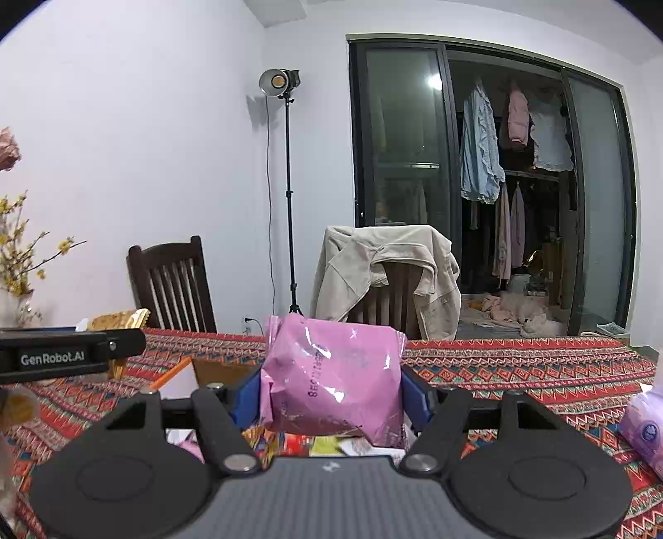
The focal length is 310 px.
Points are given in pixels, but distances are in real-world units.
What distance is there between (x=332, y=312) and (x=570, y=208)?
334.6cm

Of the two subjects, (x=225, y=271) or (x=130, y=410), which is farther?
(x=225, y=271)

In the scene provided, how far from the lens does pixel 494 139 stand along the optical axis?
2.03 meters

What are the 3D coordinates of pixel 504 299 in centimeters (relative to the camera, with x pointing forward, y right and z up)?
(302.5, 189.1, -0.3)

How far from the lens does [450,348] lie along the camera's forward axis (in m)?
0.58

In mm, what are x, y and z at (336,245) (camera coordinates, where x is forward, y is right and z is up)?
(1151, 14, 202)

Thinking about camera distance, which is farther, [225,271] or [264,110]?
[264,110]

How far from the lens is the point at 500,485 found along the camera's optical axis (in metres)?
0.04

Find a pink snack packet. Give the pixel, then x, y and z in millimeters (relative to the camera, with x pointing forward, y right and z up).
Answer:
(334, 373), at (124, 1, -31)

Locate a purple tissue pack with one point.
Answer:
(642,427)

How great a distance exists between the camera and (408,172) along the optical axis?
1.85 meters

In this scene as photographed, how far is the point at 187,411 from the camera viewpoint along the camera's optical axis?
0.08m

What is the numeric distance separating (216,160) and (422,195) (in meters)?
1.29

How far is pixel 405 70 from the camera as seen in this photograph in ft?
5.30

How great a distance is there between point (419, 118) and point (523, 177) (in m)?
1.67

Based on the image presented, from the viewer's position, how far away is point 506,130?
6.610 ft

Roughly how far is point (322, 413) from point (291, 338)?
3.6 centimetres

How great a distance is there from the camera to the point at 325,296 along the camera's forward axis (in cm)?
115.4
